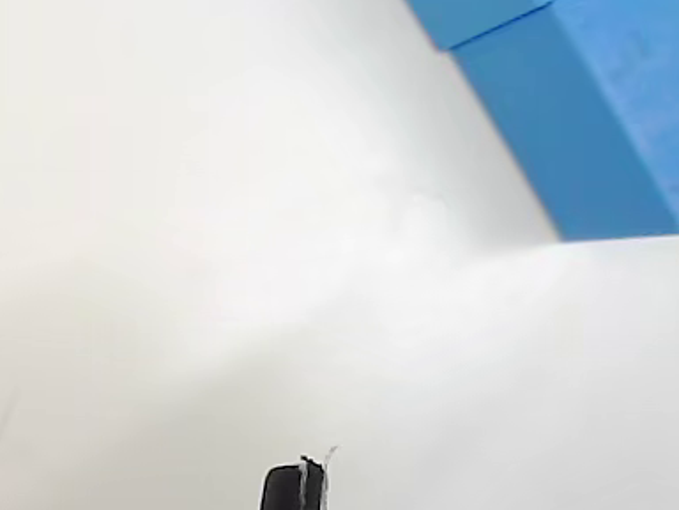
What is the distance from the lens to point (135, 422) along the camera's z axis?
0.816 feet

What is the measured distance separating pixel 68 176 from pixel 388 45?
0.08 m

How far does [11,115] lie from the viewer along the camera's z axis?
24.6 cm

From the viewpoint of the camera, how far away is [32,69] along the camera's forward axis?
247 mm

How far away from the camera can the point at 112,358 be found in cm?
24.8

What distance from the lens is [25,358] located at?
0.24 meters

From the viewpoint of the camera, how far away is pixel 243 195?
0.848 ft

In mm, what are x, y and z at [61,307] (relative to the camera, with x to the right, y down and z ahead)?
(-58, 10, 246)

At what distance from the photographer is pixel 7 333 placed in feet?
0.80

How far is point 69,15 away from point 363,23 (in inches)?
2.59

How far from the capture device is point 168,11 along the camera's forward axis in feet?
0.84

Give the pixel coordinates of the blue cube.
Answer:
[653,71]

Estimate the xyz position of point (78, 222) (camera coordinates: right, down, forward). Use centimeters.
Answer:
(-5.5, -0.7, 24.8)

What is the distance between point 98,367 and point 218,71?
6.8 cm
